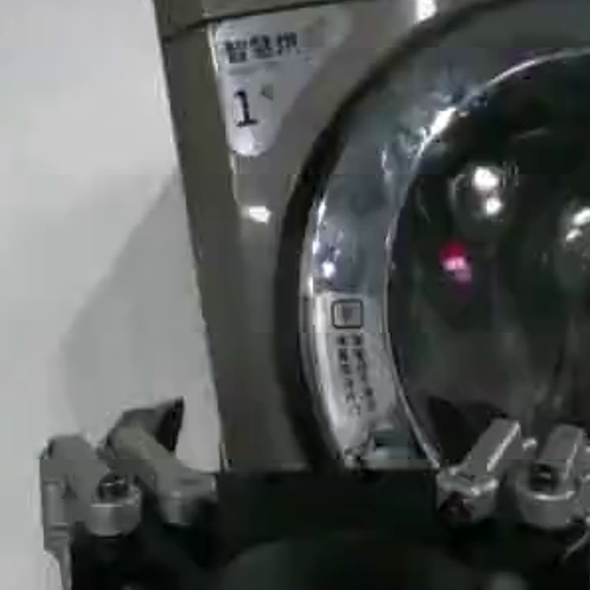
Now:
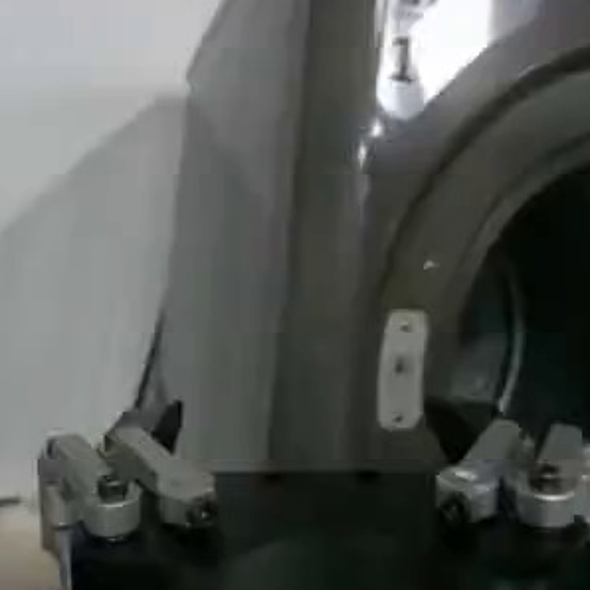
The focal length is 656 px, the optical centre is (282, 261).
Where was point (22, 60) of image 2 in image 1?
[54, 178]
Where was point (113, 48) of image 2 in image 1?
[123, 142]
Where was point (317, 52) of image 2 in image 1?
[180, 125]
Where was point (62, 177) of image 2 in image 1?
[111, 262]
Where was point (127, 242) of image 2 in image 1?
[179, 299]
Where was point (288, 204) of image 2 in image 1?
[191, 248]
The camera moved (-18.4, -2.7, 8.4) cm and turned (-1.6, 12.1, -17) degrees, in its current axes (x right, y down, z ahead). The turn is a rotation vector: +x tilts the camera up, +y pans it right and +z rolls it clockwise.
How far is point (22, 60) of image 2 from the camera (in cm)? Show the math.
Same point in image 1: (54, 178)
Lens distortion: small
Corrected for the turn = (54, 178) rotated by (1.6, -12.1, 17) degrees = (-73, 59)
Shift in x = -73 - 22 = -95 px
Pixels from centre = -73 - 282 = -355 px
Depth = (focal length · move right - pixels from centre · move ahead) / shift = (656 · (-18.4) - (-355) · 8.4) / (-95) = (-12070.4 - (-2982)) / (-95) = -9088.4 / (-95) = 95.7 cm
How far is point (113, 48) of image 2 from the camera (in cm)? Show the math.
Same point in image 1: (123, 142)
Lens distortion: small
Corrected for the turn = (123, 142) rotated by (1.6, -12.1, 17) degrees = (16, 48)
Shift in x = 16 - 113 = -97 px
Pixels from centre = 16 - 282 = -266 px
Depth = (focal length · move right - pixels from centre · move ahead) / shift = (656 · (-18.4) - (-266) · 8.4) / (-97) = (-12070.4 - (-2234.4)) / (-97) = -9836 / (-97) = 101.4 cm
